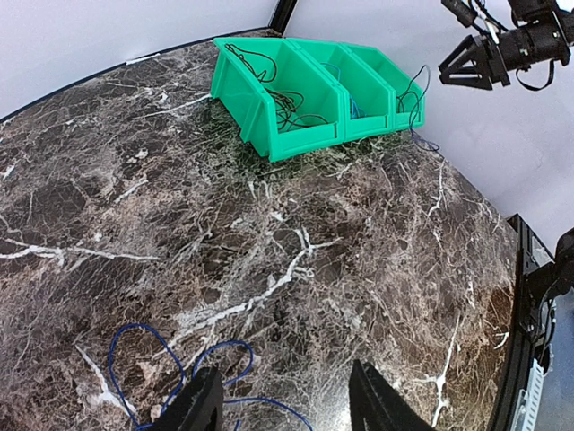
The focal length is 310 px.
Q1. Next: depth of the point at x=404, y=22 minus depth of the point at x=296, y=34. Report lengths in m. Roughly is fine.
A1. About -0.16 metres

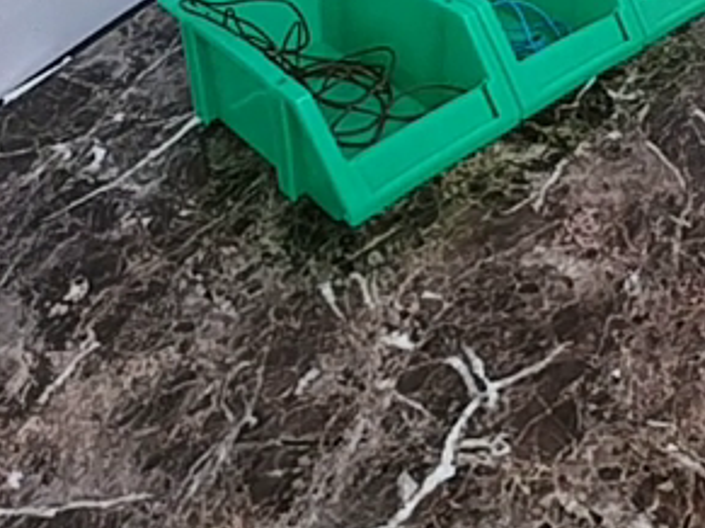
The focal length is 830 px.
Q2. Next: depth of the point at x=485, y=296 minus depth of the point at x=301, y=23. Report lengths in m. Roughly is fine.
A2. About -0.12 metres

